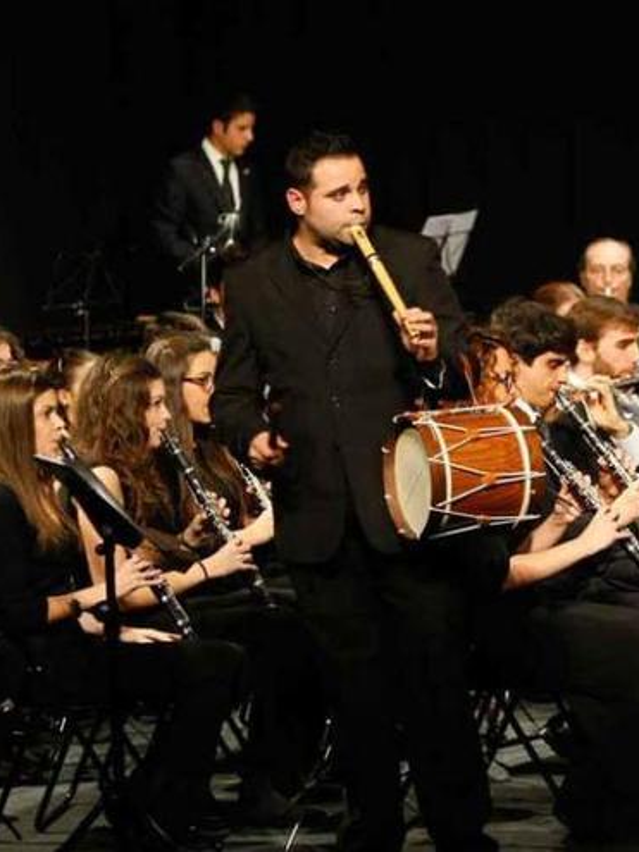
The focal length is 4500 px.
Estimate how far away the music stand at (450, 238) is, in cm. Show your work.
Edge pixels: (473, 208), (449, 276)
True span ≈ 30.9 cm
Span in pixels = sqrt((473 - 449)^2 + (276 - 208)^2) = 72 px
Depth = focal length * true span / span in pixels = 4500 * 30.9 / 72 = 1931.2 cm
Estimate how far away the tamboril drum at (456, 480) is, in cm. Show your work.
Edge pixels: (382, 476), (550, 477)
True span ≈ 34.3 cm
Span in pixels = sqrt((550 - 382)^2 + (477 - 476)^2) = 168 px
Depth = focal length * true span / span in pixels = 4500 * 34.3 / 168 = 918.8 cm
